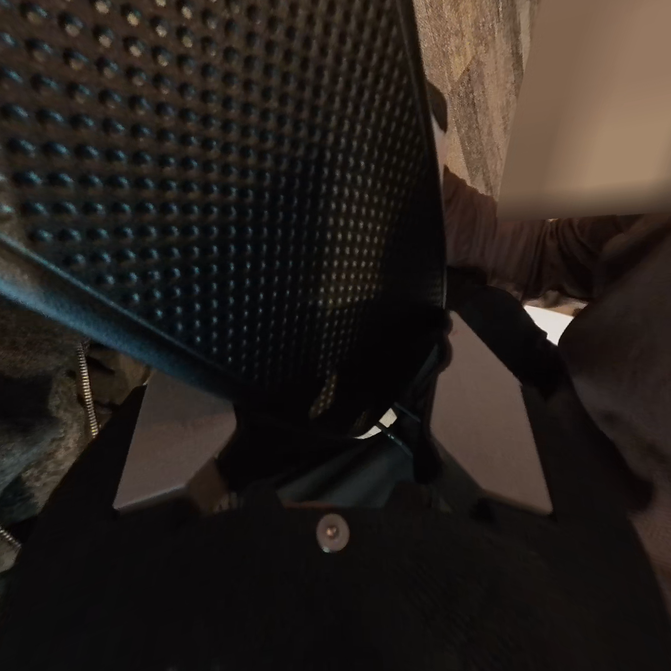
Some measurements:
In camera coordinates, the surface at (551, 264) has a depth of 34.6 cm.
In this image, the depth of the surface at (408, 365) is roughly 12.5 cm.
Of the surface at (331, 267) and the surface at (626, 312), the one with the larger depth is the surface at (626, 312).
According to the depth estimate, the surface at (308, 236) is 7.3 cm from the camera.
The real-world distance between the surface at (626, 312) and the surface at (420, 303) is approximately 23.0 cm.
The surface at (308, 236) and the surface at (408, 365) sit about 7.6 cm from each other.
